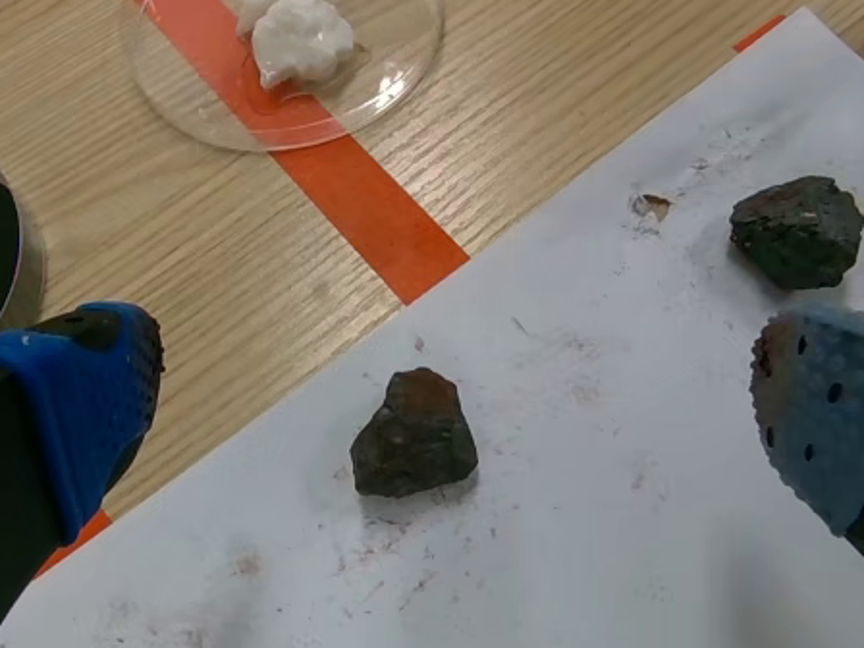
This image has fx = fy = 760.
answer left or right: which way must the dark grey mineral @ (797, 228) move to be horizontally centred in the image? left
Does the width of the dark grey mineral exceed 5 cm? no
